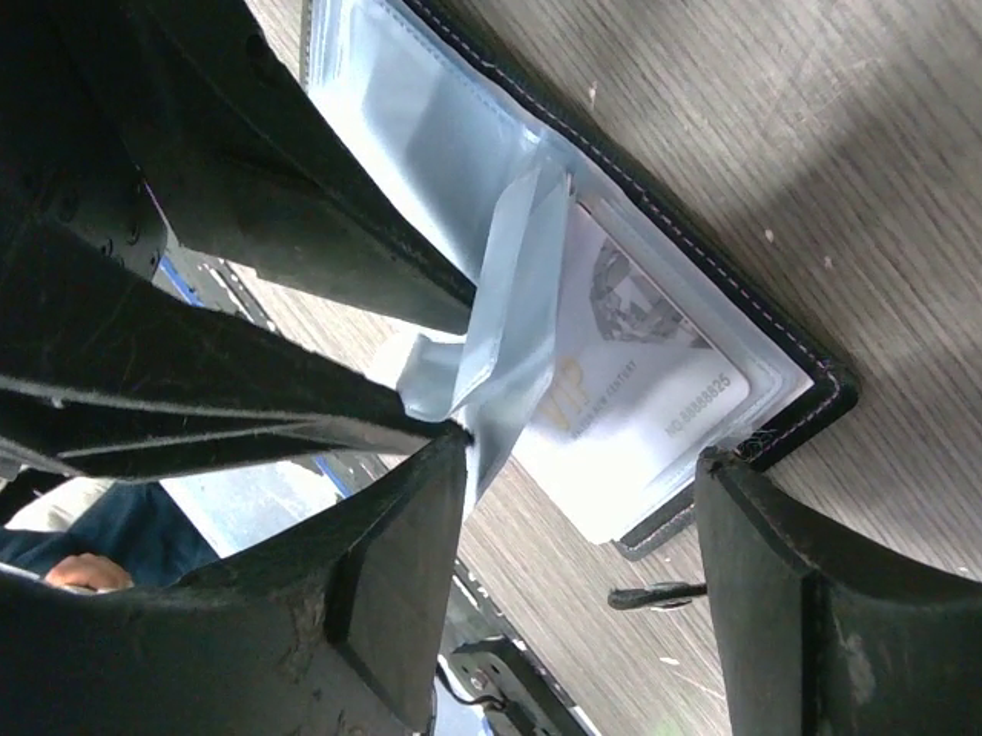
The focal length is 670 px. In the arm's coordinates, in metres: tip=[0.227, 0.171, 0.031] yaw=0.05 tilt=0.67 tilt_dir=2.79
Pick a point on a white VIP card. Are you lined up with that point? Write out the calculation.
White VIP card: pixel (645, 390)
Where the gripper would land if it went straight down: (615, 420)
Error right in the image ≈ 0.007 m
Error up in the image ≈ 0.013 m
Image right, in the arm's axes = (cos(yaw), sin(yaw)) = (cos(0.05), sin(0.05)) = (0.999, 0.050)
Image up, in the arm's axes = (-sin(yaw), cos(yaw)) = (-0.050, 0.999)
Move = error right × image right + error up × image up = 0.007 × (0.999, 0.050) + 0.013 × (-0.050, 0.999) = (0.006, 0.013) m
New position = tip + move = (0.227, 0.171) + (0.006, 0.013) = (0.233, 0.184) m
Length of the move = √(0.006² + 0.013²) = 0.014 m
Lined up (within 0.02 m)? 0.014 < 0.02, so yes
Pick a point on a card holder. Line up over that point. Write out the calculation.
Card holder: pixel (451, 121)
Where the gripper would land if it went straight down: (615, 420)
Error right in the image ≈ -0.050 m
Error up in the image ≈ 0.061 m
Image right, in the arm's axes = (cos(yaw), sin(yaw)) = (cos(0.05), sin(0.05)) = (0.999, 0.050)
Image up, in the arm's axes = (-sin(yaw), cos(yaw)) = (-0.050, 0.999)
Move = error right × image right + error up × image up = -0.050 × (0.999, 0.050) + 0.061 × (-0.050, 0.999) = (-0.053, 0.058) m
New position = tip + move = (0.227, 0.171) + (-0.053, 0.058) = (0.174, 0.229) m
Length of the move = √((-0.053)² + 0.058²) = 0.079 m
Lined up to begin with (within 0.02 m)? 0.079 ≥ 0.02, so no
